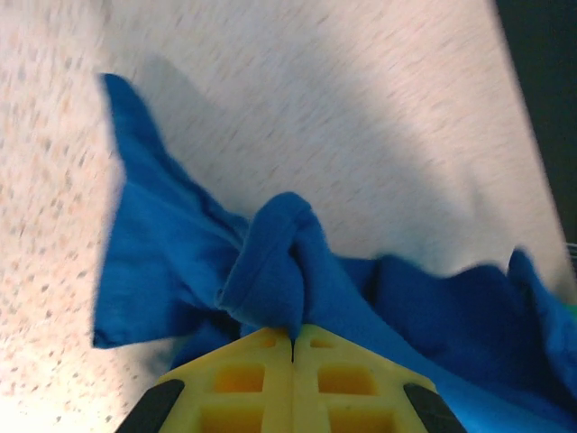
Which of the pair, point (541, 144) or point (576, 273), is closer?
point (541, 144)

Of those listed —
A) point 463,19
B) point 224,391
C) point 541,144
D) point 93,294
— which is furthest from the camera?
point 541,144

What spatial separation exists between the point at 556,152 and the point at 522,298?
1.016 ft

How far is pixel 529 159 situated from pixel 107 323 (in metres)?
0.530

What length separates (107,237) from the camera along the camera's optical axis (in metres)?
0.203

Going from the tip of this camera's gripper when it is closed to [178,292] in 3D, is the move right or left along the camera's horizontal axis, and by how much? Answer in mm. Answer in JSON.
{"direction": "left", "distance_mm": 71}

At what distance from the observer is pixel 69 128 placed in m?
0.185

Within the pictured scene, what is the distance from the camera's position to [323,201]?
28.7 cm

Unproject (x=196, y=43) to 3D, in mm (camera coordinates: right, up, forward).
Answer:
(-57, 105, 213)

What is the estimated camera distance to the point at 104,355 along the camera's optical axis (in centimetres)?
21.1

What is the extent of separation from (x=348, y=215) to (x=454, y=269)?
0.191 meters

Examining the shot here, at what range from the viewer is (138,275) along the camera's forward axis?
213 mm

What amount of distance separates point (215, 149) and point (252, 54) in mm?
69

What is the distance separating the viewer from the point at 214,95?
225 millimetres

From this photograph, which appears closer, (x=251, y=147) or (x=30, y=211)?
(x=30, y=211)

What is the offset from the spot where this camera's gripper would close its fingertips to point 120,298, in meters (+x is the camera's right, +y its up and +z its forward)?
(-0.102, -0.015, 0.117)

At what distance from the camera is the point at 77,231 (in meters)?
0.194

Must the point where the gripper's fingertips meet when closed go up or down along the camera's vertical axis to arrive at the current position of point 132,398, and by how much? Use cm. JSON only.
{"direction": "down", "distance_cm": 8.4}

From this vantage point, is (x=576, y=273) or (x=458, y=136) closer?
(x=458, y=136)

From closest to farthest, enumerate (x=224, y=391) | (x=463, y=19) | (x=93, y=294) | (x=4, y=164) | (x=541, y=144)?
(x=224, y=391) → (x=4, y=164) → (x=93, y=294) → (x=463, y=19) → (x=541, y=144)

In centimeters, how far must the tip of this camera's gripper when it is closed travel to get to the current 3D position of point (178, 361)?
16.3

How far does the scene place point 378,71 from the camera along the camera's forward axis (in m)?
0.298

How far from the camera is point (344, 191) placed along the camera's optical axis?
0.298m

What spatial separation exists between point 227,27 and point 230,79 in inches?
1.26

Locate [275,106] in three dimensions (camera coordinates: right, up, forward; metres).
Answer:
(-0.009, 0.078, 0.250)

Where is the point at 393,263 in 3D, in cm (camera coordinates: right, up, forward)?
(9.1, -4.2, 30.5)

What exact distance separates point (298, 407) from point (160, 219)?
171 millimetres
